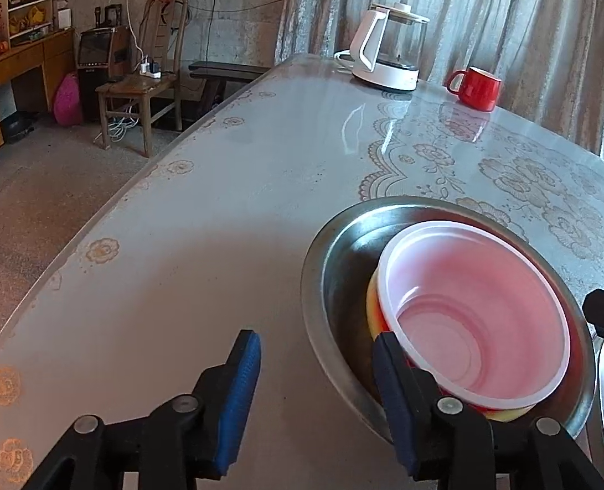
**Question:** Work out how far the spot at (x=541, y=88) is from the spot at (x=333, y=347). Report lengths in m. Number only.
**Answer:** 1.973

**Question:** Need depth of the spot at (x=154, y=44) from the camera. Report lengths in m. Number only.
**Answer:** 1.792

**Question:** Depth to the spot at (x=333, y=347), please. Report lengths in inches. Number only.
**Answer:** 5.0

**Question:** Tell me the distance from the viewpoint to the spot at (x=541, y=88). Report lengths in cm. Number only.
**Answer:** 135.0

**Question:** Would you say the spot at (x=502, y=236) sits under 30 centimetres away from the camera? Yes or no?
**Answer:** Yes

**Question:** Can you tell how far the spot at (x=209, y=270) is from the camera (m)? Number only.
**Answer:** 0.217

